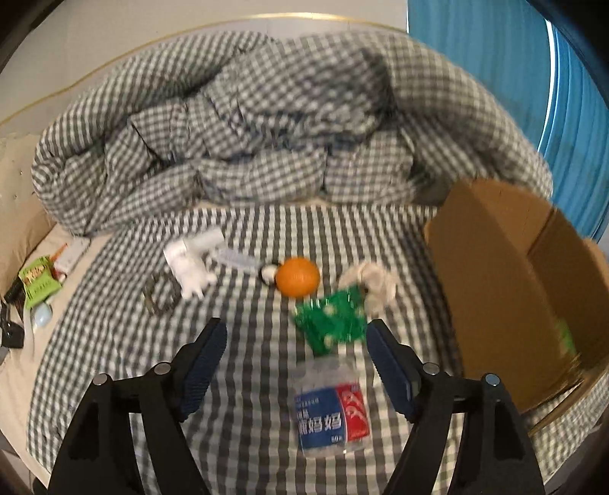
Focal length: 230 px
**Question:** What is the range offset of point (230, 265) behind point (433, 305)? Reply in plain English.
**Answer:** Depth difference is 6.5 cm.

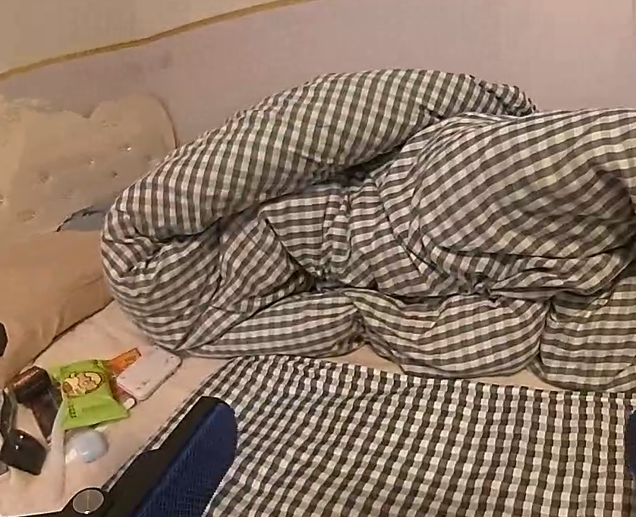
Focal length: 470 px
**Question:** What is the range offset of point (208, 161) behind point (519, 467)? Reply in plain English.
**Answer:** Depth difference is 16.1 cm.

